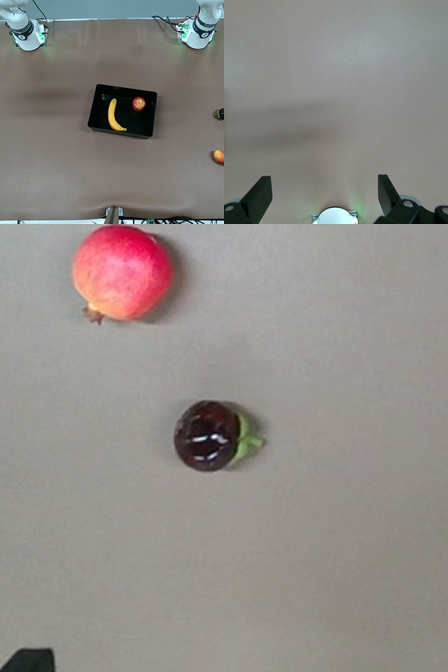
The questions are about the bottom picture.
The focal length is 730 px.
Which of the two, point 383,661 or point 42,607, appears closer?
point 383,661

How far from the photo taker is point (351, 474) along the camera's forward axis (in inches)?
25.43

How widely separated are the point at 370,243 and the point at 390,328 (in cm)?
7.4

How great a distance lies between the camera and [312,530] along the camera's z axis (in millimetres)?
665

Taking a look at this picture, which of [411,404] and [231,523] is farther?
[231,523]

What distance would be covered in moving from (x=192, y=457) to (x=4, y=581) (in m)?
0.254

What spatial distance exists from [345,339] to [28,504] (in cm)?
34.3

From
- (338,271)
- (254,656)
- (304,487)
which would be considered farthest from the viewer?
(254,656)

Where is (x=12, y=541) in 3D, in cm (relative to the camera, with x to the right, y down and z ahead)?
(-20.3, 9.0, 74.1)

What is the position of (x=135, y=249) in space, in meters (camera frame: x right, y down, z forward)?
(-0.070, -0.162, 0.598)

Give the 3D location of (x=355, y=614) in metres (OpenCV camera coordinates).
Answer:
(0.123, 0.154, 0.670)

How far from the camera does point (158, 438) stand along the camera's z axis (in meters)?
0.685

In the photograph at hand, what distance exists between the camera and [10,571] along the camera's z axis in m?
0.748

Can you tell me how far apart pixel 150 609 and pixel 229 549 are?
0.101 meters

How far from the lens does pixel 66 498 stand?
71.9 centimetres

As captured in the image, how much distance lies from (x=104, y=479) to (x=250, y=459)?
0.468ft

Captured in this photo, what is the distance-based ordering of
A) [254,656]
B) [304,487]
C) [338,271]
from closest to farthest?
1. [338,271]
2. [304,487]
3. [254,656]

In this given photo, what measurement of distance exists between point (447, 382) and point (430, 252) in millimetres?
111

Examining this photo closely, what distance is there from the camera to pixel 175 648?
721 millimetres

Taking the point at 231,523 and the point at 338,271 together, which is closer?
the point at 338,271

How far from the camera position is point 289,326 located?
0.635 meters

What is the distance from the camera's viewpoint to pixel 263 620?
0.693 meters

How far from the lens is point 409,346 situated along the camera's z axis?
61.2 centimetres
